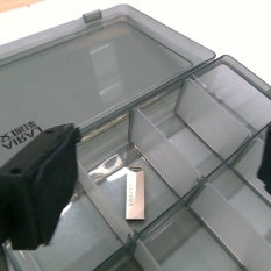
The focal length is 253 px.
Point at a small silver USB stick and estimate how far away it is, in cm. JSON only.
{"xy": [136, 193], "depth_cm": 17.2}
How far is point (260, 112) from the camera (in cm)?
19.8
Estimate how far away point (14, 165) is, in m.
0.071
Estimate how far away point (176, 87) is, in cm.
18.8
